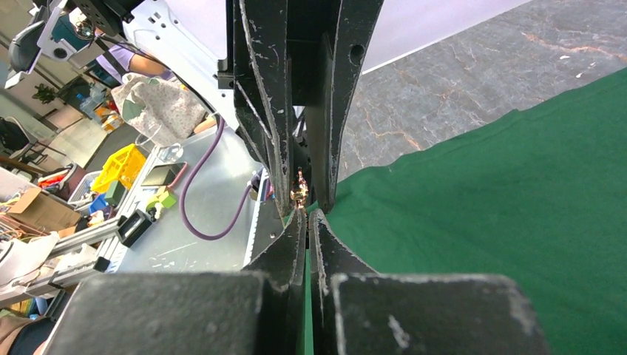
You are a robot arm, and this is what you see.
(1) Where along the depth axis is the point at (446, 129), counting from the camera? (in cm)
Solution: Looks like 47 cm.
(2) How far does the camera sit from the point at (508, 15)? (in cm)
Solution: Roughly 57 cm.
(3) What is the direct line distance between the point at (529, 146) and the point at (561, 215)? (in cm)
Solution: Just about 10 cm.
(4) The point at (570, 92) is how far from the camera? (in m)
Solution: Depth: 0.40 m.
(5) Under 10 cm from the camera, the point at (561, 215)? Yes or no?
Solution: no
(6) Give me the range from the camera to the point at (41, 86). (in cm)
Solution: It's roughly 428 cm from the lens.
